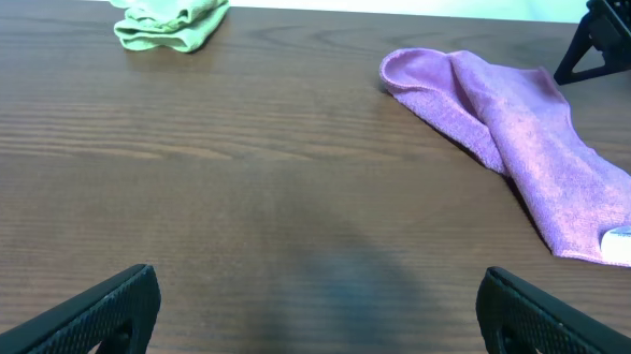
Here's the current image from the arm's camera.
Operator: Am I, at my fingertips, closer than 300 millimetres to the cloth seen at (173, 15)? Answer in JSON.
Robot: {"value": false}
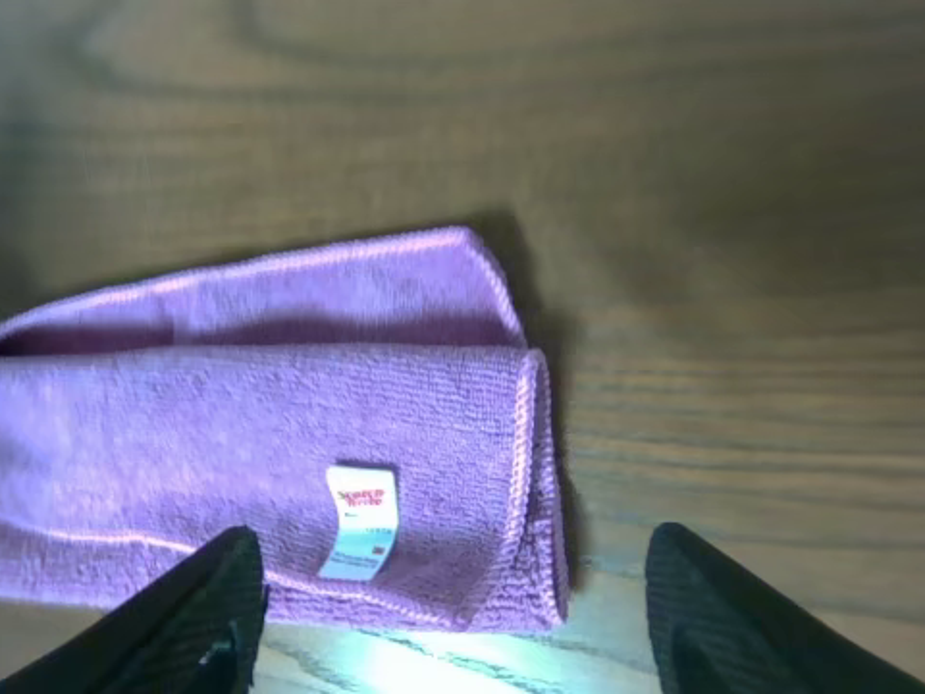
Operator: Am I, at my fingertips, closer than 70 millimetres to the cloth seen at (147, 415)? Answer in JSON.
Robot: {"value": false}
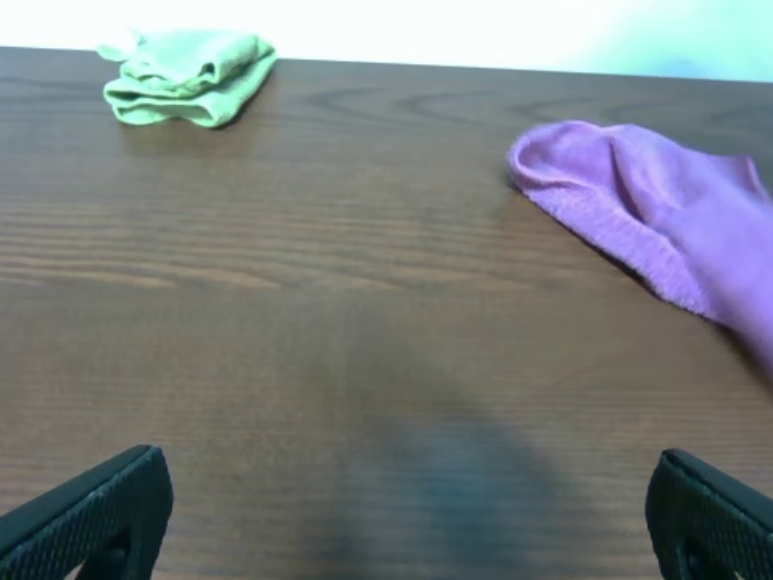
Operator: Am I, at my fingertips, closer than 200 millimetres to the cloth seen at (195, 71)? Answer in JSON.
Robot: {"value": false}
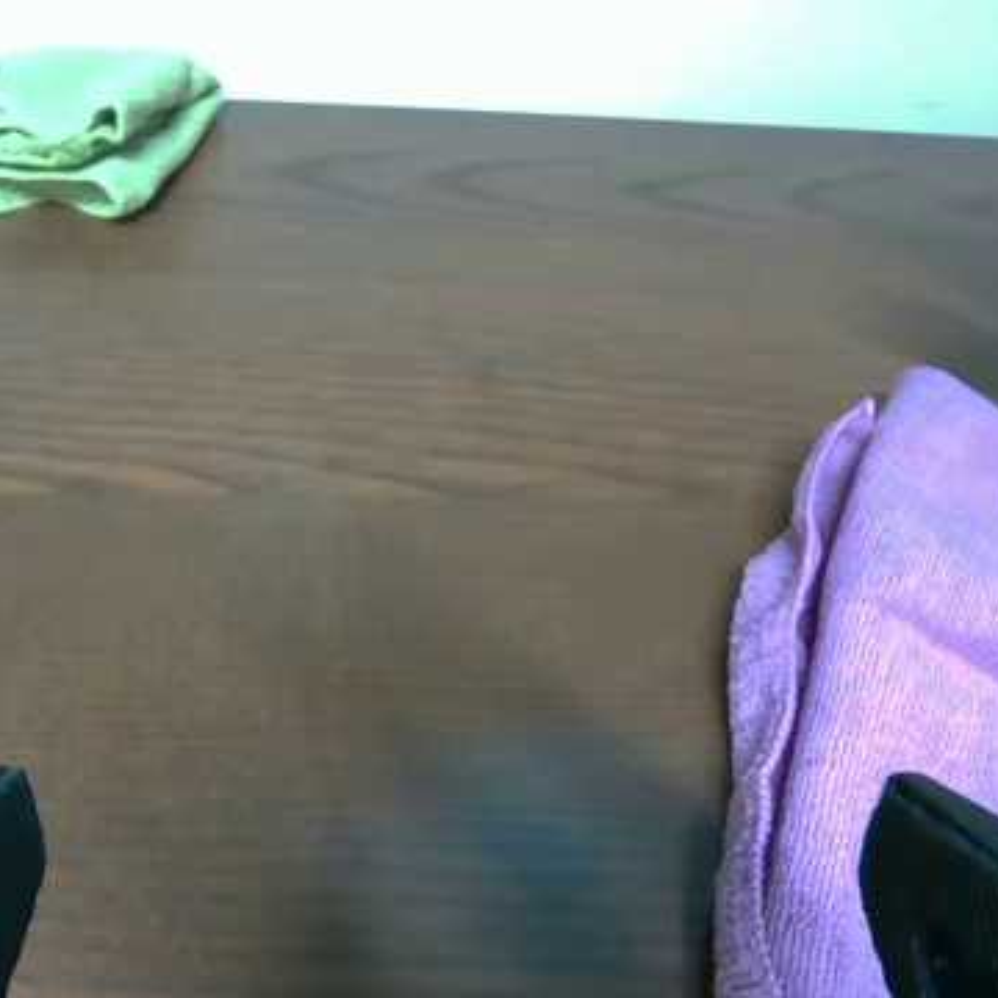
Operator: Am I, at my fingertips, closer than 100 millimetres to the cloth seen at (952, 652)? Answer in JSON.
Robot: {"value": false}
